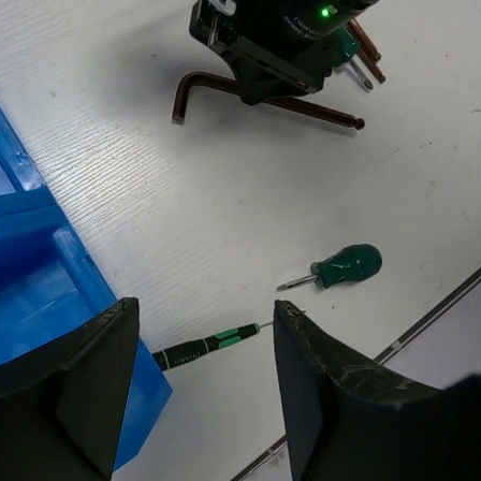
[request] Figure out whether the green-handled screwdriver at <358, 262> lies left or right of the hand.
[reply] right
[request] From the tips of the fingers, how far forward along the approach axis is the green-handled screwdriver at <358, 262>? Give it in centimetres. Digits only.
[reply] 15.6
